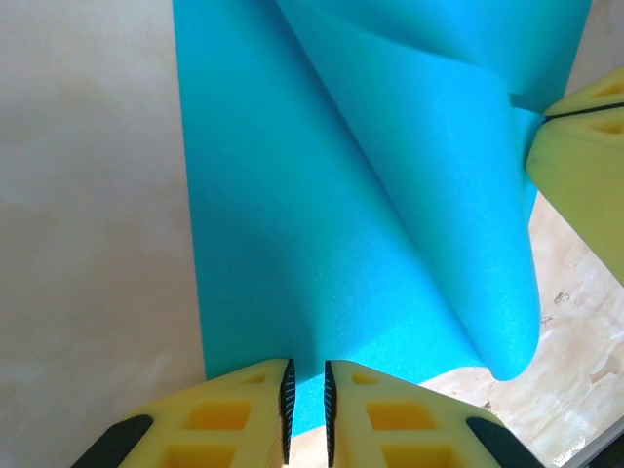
> Which is nearer in depth, the spot at pixel (350, 282) or the table near (107, 244)?
a) the spot at pixel (350, 282)
b) the table near (107, 244)
b
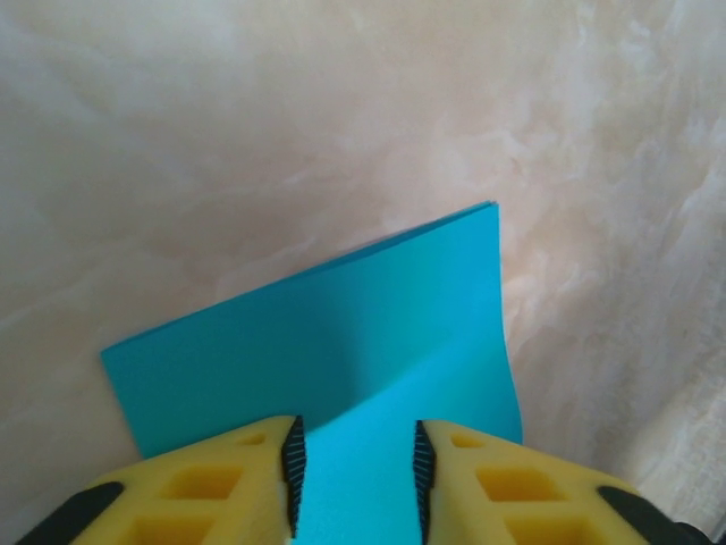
> Which is nearer in depth, the spot at pixel (576, 198) or the sheet near (342, 342)?
a) the sheet near (342, 342)
b) the spot at pixel (576, 198)
a
